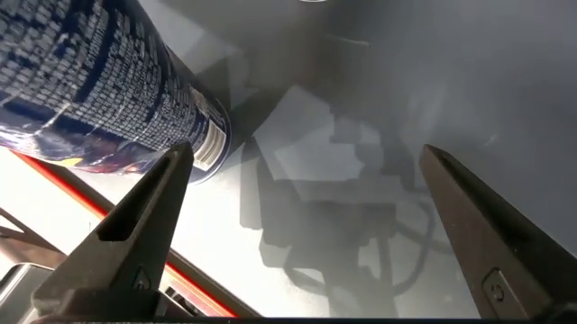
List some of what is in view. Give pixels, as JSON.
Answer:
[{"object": "chip can", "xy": [99, 81]}]

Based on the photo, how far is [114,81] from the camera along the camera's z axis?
0.086 meters

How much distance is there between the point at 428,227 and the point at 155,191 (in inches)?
6.97

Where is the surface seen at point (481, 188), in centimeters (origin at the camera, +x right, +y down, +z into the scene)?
(6.1, 0.9, 9.1)

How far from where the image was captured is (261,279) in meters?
0.206

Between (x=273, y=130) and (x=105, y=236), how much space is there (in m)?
0.151

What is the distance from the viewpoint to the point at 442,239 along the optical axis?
0.197 m

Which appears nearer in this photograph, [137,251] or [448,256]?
[137,251]

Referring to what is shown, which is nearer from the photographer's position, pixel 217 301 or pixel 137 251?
pixel 137 251

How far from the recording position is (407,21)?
20.9cm

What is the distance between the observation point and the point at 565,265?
0.224 ft

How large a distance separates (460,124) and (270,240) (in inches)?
6.25

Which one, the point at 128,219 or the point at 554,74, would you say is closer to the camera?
the point at 128,219

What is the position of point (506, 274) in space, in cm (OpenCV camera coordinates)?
(5.5, 2.8, 7.3)

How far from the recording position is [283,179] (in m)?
0.212

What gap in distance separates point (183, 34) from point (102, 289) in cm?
21.1

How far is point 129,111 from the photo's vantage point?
3.79 inches

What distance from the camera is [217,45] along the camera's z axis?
0.223 m
